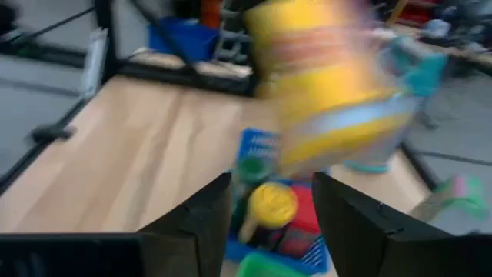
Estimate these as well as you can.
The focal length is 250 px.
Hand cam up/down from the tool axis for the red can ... down
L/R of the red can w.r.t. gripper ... right
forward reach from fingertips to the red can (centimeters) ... 13.7
